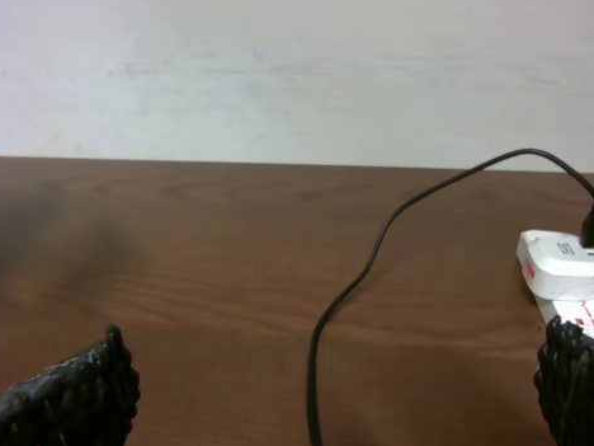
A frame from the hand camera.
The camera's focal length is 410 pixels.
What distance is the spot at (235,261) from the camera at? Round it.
~17 in
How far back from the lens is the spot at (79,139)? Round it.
~28 in
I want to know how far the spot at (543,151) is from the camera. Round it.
~21 in
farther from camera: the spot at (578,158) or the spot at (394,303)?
the spot at (578,158)
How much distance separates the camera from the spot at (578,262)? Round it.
~11 in
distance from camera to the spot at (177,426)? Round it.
~11 in
